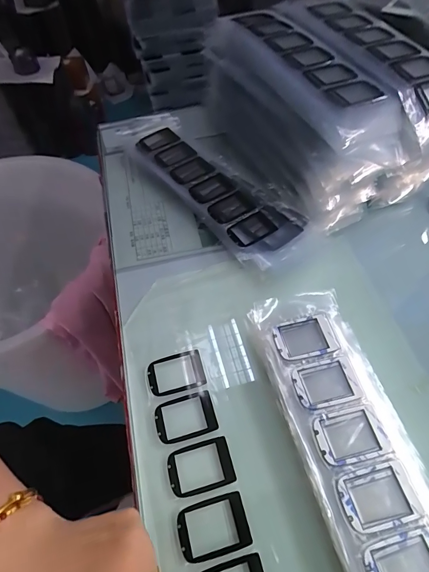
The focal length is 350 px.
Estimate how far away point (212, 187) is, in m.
0.441
